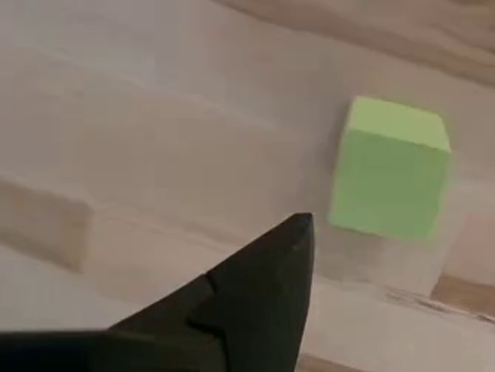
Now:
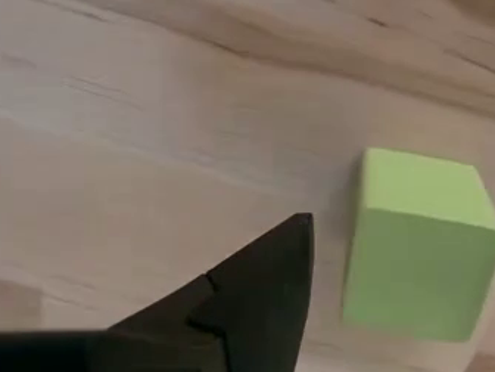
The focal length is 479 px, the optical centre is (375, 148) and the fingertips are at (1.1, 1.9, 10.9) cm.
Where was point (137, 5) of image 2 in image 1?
out of view
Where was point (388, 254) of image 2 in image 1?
[364, 167]
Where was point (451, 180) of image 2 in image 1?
[418, 121]
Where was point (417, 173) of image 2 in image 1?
[391, 114]
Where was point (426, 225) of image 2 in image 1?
[393, 145]
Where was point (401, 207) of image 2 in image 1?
[375, 131]
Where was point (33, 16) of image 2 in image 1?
out of view
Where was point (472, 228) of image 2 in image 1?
[429, 149]
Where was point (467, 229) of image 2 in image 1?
[426, 150]
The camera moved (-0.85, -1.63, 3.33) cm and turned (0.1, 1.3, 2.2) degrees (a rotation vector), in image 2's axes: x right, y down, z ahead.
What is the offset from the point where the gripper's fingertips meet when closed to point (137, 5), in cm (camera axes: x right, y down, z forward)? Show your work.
In image 1: out of view, so can't triangulate
Depth by eye ≈ 10.9 cm
Right of the camera = (x − centre x) × depth ÷ focal length = (137 − 375) × 10.9 ÷ 479 = -5.4 cm
Down from the camera = (y − centre y) × depth ÷ focal length = (5 − 148) × 10.9 ÷ 479 = -3.3 cm
Offset = (right, down, depth) − fingertips = (-5.4, -3.3, 10.9) − (1.1, 1.9, 10.9) = (-6.5, -5.2, 0.0) cm
Would closing now pinch that exact spot? no
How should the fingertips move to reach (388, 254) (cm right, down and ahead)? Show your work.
In image 1: (364, 167)
Lens distortion: small
With the camera's turn undone = (364, 167) rotated by (-0.1, -1.3, -2.2) degrees = (354, 168)
Shift in y = 168 − 254 = -86 px
Pixels from centre = 168 − 148 = 20 px
Depth = (focal length × move down − pixels from centre × move ahead) ÷ shift = (479 × (-1.63) − 20 × 3.33) ÷ (-86) = (-780.77 − 66.6) ÷ (-86) = -847.37 ÷ (-86) = 9.9 cm
Right of the camera = (x − centre x) × depth ÷ focal length = (388 − 375) × 9.9 ÷ 479 = 0.3 cm
Down from the camera = (y − centre y) × depth ÷ focal length = (254 − 148) × 9.9 ÷ 479 = 2.2 cm
Offset = (right, down, depth) − fingertips = (0.3, 2.2, 9.9) − (1.1, 1.9, 10.9) = (-0.8, 0.3, -1.0) cm
Would closing now pinch that exact spot? yes
